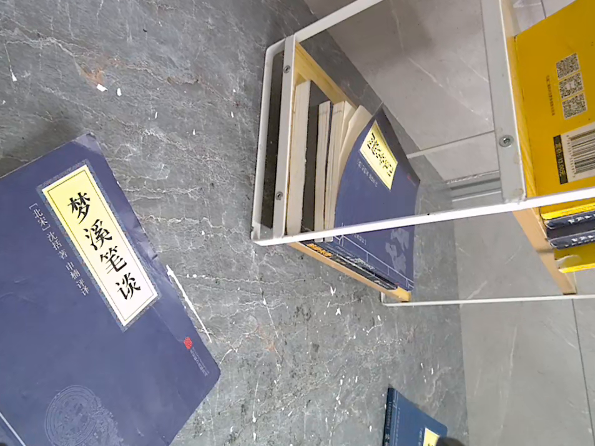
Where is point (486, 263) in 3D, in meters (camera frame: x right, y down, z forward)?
(0.389, 0.082, 0.984)

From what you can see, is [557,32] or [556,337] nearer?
[557,32]

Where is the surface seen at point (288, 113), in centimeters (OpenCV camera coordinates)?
(-1.2, -9.7, 40.4)

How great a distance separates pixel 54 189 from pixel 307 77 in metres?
0.29

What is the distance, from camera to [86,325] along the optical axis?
23.1cm

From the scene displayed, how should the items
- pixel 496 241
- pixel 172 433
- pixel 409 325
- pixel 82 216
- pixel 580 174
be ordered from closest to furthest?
pixel 82 216 → pixel 172 433 → pixel 580 174 → pixel 409 325 → pixel 496 241

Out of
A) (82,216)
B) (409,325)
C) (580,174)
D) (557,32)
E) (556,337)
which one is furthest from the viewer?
(556,337)

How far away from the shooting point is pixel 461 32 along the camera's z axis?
641mm

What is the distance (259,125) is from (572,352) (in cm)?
76.1

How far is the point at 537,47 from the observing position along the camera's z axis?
1.173 ft

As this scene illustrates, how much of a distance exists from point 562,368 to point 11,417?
93.3 centimetres

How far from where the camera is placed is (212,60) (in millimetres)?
376

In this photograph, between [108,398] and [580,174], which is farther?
[580,174]

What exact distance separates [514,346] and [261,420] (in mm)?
722

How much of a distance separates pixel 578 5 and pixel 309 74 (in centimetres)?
21.6

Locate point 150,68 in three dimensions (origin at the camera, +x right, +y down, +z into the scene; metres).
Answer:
(-0.115, -0.112, 0.311)

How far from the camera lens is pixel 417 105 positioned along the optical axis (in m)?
0.78

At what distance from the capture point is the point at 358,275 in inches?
18.78

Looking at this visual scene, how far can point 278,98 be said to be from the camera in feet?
1.45

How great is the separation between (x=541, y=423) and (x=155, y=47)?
0.90m

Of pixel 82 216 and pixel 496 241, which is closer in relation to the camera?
pixel 82 216

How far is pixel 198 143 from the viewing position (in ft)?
1.13

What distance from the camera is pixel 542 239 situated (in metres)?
0.35
